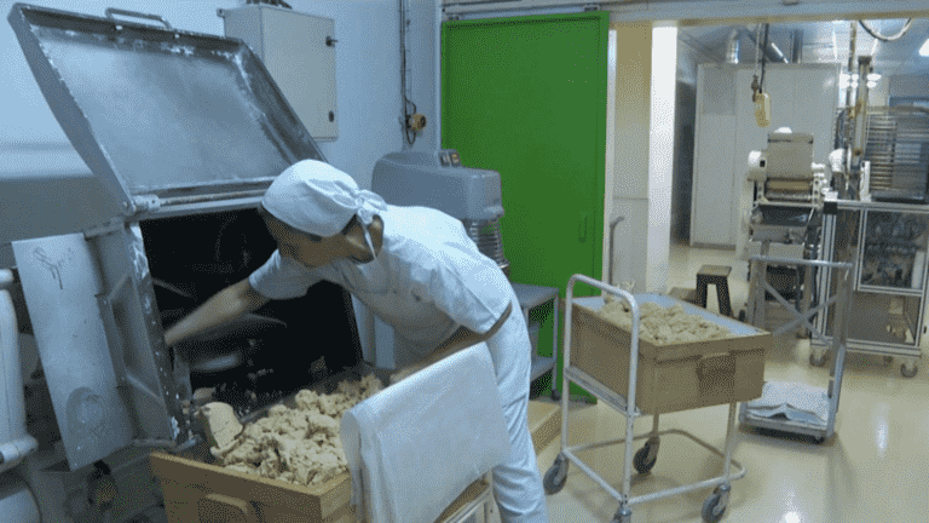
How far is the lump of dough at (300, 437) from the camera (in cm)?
145.2
